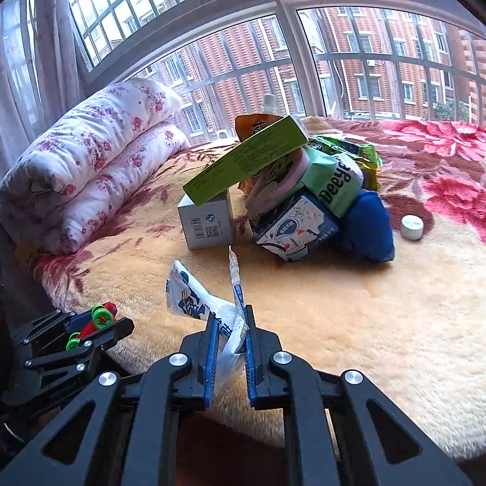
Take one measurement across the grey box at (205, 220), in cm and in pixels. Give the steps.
Real span ≈ 6.4 cm
Endpoints: (181, 223), (232, 217)
Apparent span = sqrt((232 - 181)^2 + (223 - 217)^2) = 51 px
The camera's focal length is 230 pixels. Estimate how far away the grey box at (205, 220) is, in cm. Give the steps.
Depth = focal length * real span / apparent span = 230 * 6.4 / 51 = 28.9 cm
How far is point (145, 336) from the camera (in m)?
0.217
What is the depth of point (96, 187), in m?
0.460
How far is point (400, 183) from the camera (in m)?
0.283
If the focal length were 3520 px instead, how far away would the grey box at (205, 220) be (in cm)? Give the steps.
Depth = focal length * real span / apparent span = 3520 * 6.4 / 51 = 441.7 cm
